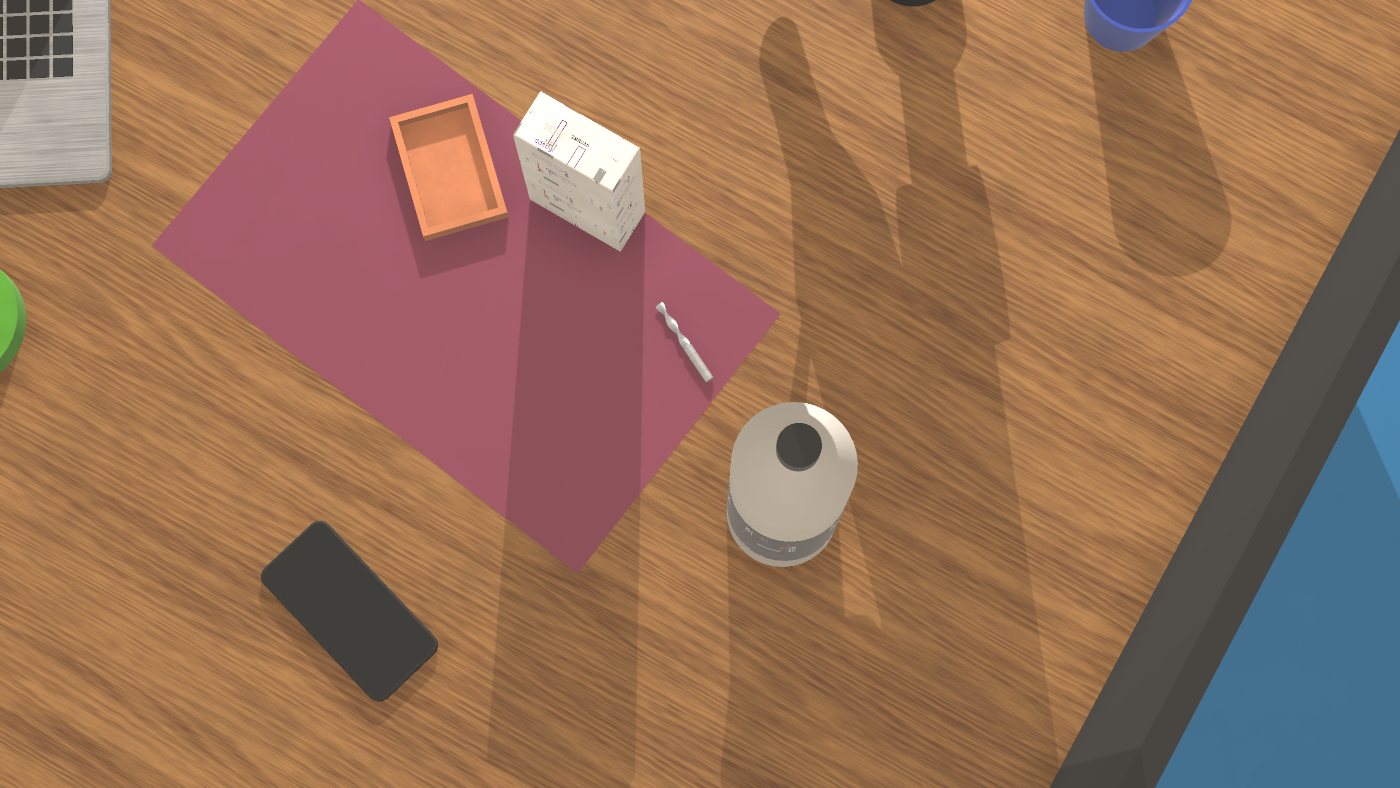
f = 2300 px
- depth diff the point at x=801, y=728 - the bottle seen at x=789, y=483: 0.24 m.
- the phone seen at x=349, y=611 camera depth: 1.80 m.
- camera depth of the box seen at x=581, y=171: 1.69 m.
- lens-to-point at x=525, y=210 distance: 1.87 m.
